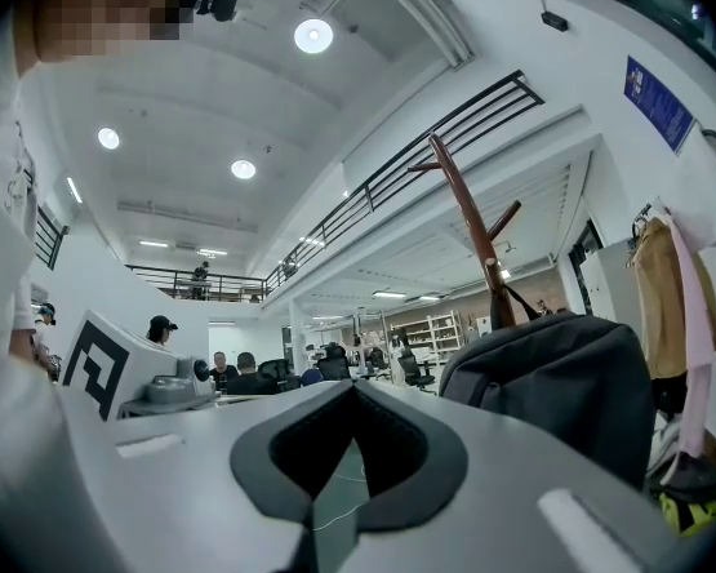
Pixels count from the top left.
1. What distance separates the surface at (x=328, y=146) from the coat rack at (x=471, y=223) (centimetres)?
around 463.7cm
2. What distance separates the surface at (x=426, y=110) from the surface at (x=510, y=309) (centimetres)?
around 346.7cm
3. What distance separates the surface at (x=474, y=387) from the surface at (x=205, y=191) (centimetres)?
around 629.7cm
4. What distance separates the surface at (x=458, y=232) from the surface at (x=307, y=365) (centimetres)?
around 380.6cm
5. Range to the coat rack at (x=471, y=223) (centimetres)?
around 34.9cm
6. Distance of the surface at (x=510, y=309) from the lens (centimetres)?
around 29.1cm
